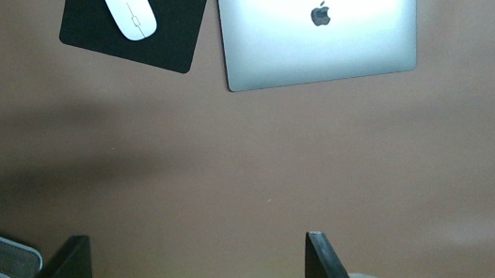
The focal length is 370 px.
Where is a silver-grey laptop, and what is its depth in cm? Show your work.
Location: (324, 10)
Edge pixels: (221, 22), (415, 0)
Span in pixels = √((415 − 221)² + (22 − 0)²) = 195 px
Real span ≈ 30.1 cm
Distance from the camera = focal length × real span ÷ span in pixels = 370 × 30.1 ÷ 195 = 57.1 cm
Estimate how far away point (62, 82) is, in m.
0.576
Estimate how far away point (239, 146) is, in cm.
60.9
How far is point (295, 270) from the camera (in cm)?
66.5
